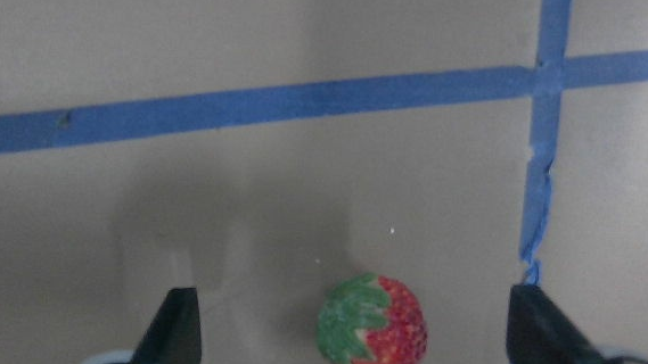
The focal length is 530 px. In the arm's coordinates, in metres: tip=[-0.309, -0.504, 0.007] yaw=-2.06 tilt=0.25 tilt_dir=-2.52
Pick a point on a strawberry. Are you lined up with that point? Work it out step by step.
Strawberry: at (371, 327)
Going straight down, the gripper lands at: (352, 303)
Error right in the image ≈ 0.002 m
Error up in the image ≈ 0.000 m
Image right, in the arm's axes = (cos(yaw), sin(yaw)) = (cos(-2.06), sin(-2.06)) = (-0.470, -0.883)
Image up, in the arm's axes = (-sin(yaw), cos(yaw)) = (0.883, -0.470)
Move = error right · image right + error up · image up = 0.002 · (-0.470, -0.883) + 0.000 · (0.883, -0.470) = (-0.001, -0.002) m
Target = tip + move = (-0.309, -0.504) + (-0.001, -0.002) = (-0.310, -0.506) m
Distance to move = √((-0.001)² + (-0.002)²) = 0.002 m
Lined up (within 0.02 m)? 0.002 < 0.02, so yes
